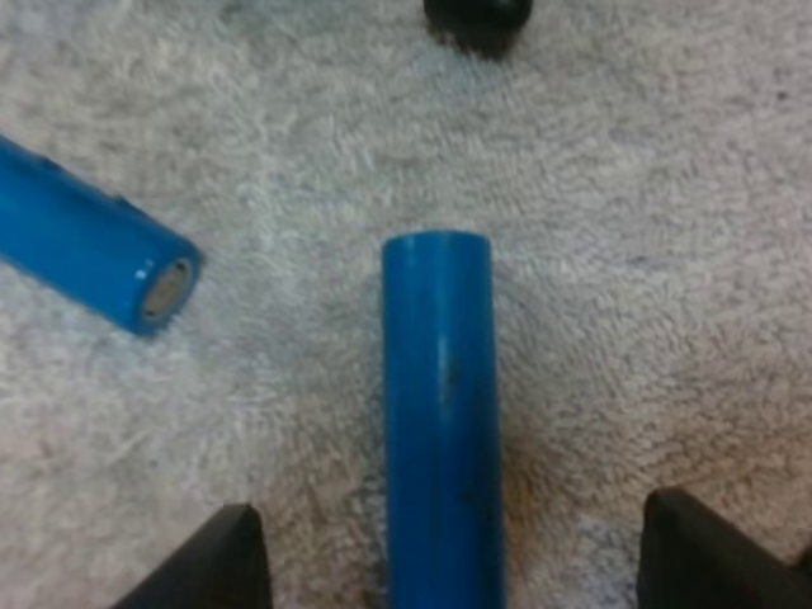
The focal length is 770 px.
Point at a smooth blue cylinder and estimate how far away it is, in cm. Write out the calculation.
Position in the image: (444, 470)
Edge pixels: (385, 423), (497, 419)
Apparent size = sqrt((497 - 385)^2 + (423 - 419)^2) = 112 px
Real size ≈ 1.7 cm
Distance from the camera = focal length * real size / apparent size = 770 * 1.7 / 112 = 11.7 cm
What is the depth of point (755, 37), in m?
0.138
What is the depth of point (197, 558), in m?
0.086
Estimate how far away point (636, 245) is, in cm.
13.3
